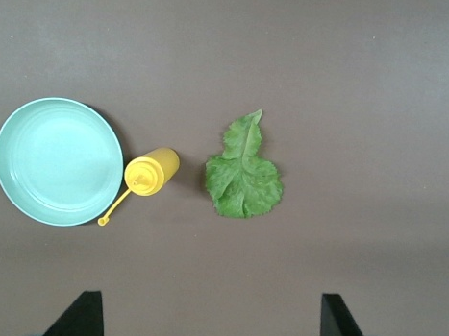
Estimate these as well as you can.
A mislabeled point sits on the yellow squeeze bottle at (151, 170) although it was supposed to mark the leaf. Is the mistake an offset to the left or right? left
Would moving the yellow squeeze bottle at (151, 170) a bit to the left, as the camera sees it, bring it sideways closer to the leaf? no
